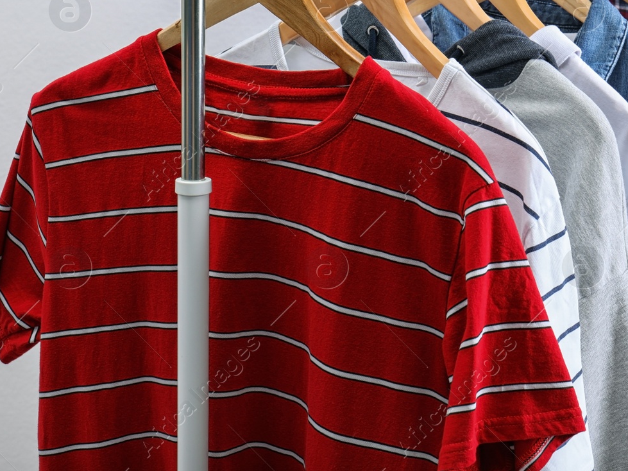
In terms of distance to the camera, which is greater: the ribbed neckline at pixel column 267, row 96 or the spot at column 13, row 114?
the spot at column 13, row 114
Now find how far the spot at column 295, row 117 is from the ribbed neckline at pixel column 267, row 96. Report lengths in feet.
0.1 feet
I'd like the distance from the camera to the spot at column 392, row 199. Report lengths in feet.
3.7 feet
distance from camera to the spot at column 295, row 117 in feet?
4.0 feet
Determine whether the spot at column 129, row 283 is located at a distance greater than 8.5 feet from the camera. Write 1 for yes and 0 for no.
0
